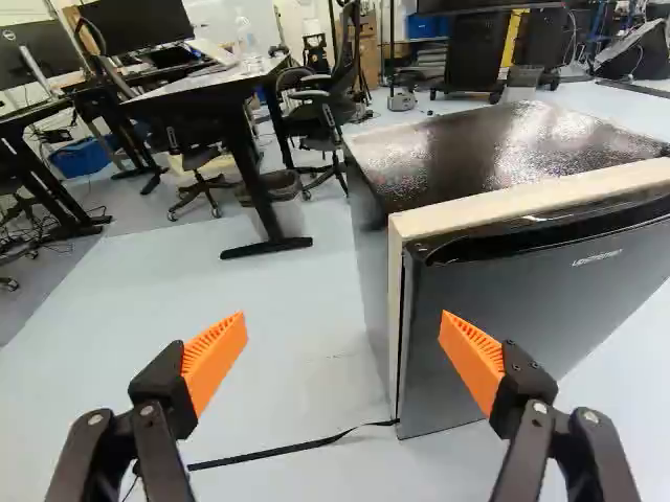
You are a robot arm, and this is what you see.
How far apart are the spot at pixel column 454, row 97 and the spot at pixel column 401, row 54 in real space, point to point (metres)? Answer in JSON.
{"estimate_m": 1.37}
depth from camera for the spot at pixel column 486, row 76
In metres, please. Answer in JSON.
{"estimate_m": 3.20}
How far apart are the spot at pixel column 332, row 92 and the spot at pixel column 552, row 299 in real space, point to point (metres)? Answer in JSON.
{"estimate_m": 1.36}
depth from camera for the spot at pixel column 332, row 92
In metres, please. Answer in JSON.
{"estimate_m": 1.28}
